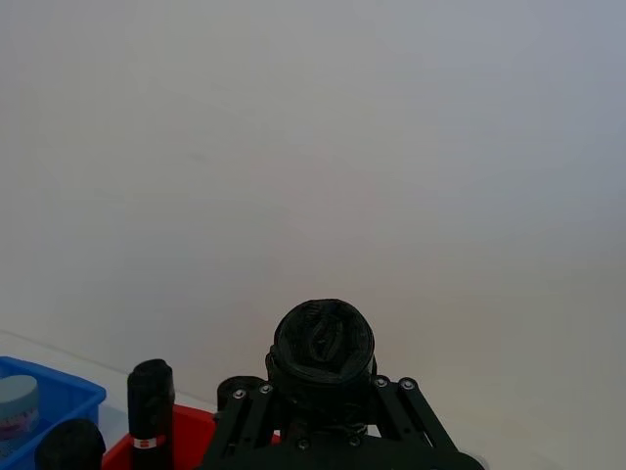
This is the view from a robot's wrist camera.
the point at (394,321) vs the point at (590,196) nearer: the point at (590,196)
